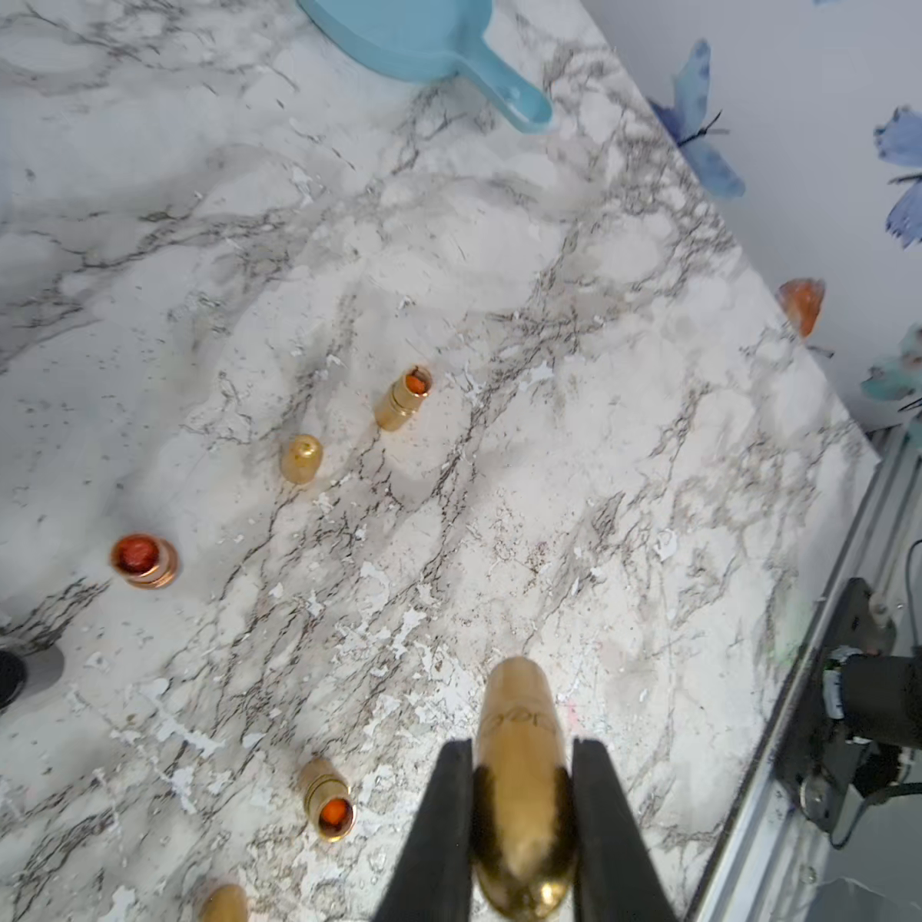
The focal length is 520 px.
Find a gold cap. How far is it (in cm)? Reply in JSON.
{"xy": [522, 837], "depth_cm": 6.8}
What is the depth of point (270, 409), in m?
0.279
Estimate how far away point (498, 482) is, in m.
0.335
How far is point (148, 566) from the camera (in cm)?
18.9
